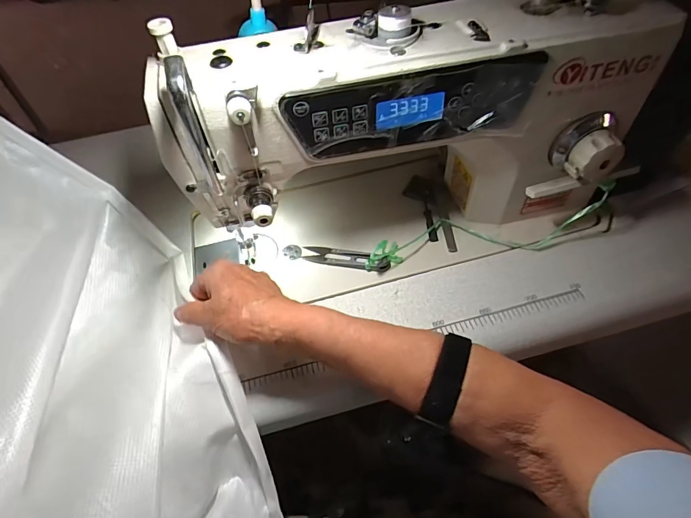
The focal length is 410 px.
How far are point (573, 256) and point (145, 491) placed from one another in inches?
16.82

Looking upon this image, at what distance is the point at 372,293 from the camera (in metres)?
0.43

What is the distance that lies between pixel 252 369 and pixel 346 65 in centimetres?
27.4

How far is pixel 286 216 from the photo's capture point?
1.640 feet

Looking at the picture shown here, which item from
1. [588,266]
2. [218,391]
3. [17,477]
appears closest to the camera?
[17,477]

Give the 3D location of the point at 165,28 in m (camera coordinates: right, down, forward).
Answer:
(-0.128, -0.164, 0.294)

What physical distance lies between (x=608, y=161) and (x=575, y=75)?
85 mm

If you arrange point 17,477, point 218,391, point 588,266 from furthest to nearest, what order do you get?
point 588,266, point 218,391, point 17,477

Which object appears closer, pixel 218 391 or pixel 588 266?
pixel 218 391

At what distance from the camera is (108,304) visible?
1.387ft

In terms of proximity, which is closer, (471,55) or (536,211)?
(471,55)

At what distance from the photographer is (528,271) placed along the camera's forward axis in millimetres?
431

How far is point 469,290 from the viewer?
1.385 feet

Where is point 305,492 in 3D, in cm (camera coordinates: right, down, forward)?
(-4.8, 27.7, 49.2)

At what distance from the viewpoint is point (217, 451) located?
34.6cm

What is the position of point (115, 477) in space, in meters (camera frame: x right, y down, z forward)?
(-0.158, 0.151, 0.286)

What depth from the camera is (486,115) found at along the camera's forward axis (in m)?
0.34

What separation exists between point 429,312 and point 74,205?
1.220 feet

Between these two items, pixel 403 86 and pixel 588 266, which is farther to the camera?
pixel 588 266

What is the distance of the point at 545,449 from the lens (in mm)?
266

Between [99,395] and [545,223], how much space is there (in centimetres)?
46.4

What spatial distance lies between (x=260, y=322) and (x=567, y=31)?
326 mm

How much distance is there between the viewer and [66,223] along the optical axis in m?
0.41
